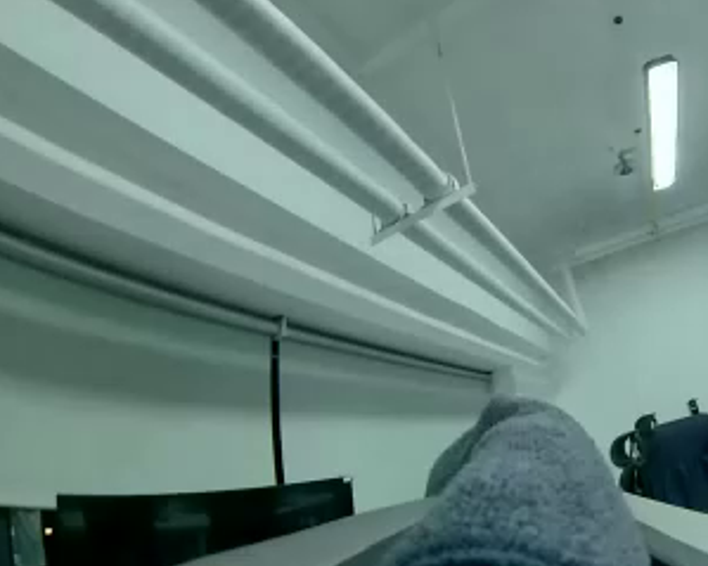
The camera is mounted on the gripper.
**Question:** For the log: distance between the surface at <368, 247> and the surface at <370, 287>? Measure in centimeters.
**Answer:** They're about 22.6 cm apart.

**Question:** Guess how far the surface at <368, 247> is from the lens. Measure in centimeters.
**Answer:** 146.7 cm from the camera.

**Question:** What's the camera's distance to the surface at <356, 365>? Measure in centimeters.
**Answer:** The surface at <356, 365> sits about 163.3 cm away.

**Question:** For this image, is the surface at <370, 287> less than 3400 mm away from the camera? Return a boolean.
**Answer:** true

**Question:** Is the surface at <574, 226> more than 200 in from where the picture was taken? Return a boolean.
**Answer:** false

